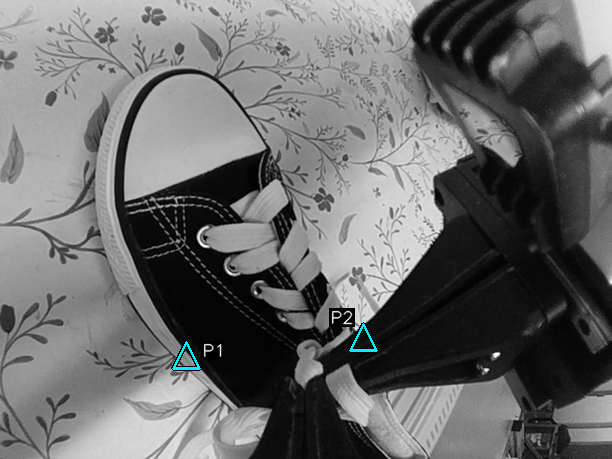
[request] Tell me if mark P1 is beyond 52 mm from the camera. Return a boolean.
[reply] true
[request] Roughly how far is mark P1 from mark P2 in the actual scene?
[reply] 72 mm
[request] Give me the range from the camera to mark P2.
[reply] 104 mm
